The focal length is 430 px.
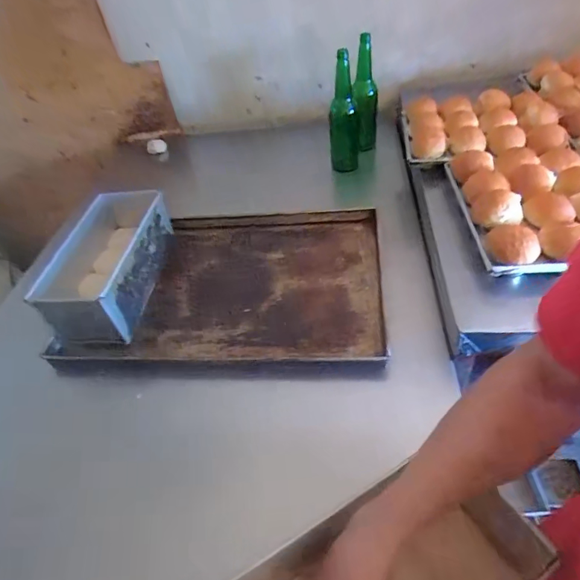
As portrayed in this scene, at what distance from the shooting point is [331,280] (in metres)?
0.843

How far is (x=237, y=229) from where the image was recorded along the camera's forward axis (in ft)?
3.192

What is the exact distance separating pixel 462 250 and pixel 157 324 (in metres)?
0.610

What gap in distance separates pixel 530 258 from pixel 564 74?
66.5 cm

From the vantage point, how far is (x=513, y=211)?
69.8 cm

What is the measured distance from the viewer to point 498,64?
122.3cm

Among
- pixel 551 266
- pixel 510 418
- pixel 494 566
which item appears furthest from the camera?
pixel 551 266

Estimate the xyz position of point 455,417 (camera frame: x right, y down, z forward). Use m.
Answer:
(0.154, 0.119, 0.400)

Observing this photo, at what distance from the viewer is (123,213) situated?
93.7cm

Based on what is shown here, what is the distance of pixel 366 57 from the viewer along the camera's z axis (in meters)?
1.073

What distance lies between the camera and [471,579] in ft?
1.475

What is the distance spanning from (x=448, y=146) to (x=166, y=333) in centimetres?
69.3

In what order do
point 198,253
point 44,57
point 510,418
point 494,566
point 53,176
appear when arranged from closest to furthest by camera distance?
point 510,418 → point 494,566 → point 198,253 → point 44,57 → point 53,176

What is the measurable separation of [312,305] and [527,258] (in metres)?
0.357

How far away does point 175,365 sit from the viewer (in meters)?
0.714

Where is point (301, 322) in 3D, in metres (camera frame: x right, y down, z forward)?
(0.021, 0.057, 0.765)

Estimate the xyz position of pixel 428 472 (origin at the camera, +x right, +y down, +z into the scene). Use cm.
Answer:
(12.3, 16.3, 38.3)

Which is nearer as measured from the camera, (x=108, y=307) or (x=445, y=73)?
(x=108, y=307)

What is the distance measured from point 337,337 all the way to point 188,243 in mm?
419

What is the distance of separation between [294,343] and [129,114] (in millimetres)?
1011

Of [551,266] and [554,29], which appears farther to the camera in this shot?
[554,29]

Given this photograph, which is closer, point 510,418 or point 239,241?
point 510,418

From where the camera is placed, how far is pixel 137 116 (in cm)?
133.7
